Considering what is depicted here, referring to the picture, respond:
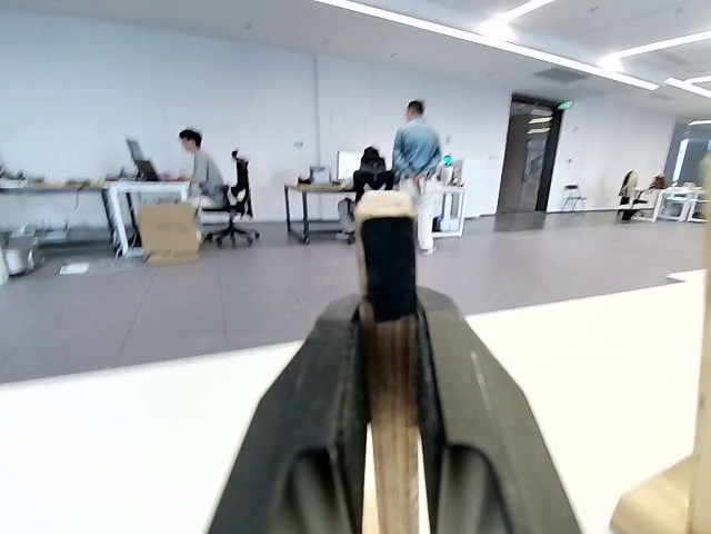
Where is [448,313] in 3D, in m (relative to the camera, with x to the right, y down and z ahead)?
(0.017, 0.007, 0.078)

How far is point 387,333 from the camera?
7.6 centimetres

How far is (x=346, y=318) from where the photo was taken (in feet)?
0.254

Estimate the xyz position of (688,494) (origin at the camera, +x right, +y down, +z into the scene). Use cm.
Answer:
(20.2, 13.6, 21.1)

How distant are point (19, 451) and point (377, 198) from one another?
1.311 feet

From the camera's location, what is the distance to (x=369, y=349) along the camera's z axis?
0.254 feet

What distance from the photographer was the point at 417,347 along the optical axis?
76 millimetres

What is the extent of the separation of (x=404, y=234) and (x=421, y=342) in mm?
23

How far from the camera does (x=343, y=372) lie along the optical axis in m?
0.063

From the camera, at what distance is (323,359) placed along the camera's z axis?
6.6cm

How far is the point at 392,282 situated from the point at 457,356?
21 mm

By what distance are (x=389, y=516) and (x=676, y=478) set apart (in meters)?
0.252

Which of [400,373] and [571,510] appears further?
[400,373]

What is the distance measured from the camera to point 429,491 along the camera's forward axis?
0.061 m

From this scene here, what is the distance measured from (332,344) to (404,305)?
0.059ft

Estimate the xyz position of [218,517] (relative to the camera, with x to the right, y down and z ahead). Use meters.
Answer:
(-0.022, 0.032, 0.047)

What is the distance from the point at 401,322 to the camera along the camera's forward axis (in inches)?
2.96

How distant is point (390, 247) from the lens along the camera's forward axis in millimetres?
71

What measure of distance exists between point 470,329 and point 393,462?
0.046m
